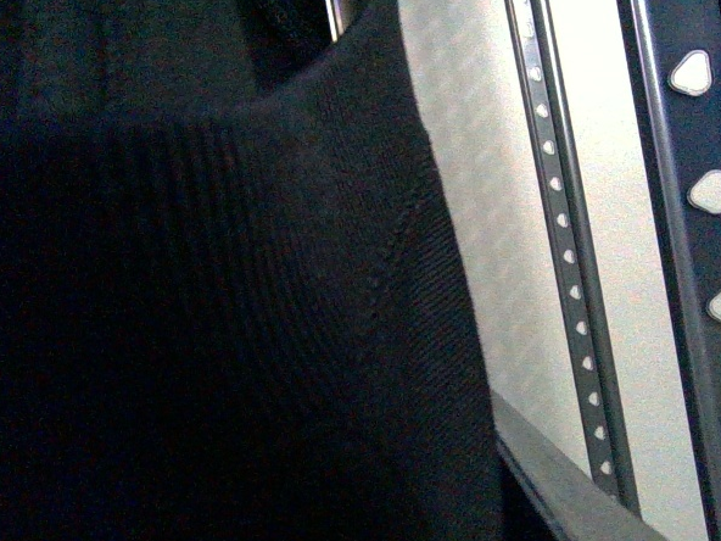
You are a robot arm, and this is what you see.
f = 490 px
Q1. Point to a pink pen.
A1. The camera can't see the pink pen from here.

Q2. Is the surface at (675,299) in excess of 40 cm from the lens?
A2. No

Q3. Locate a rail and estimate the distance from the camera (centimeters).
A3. (691,217), 21.3 cm

